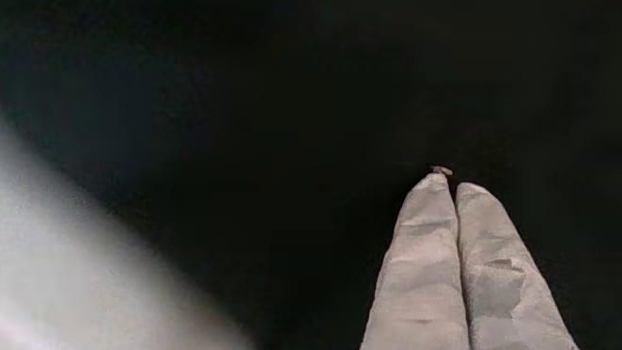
### Compute the depth of the point at [534, 142] in camera coordinates. Give it in cm.
17.1

### How far away does the point at [594, 157] sit from the point where this was shot? Give it in cm.
17.1

### How far away from the viewer does the point at [501, 189] sit? Give it in cm.
17.3

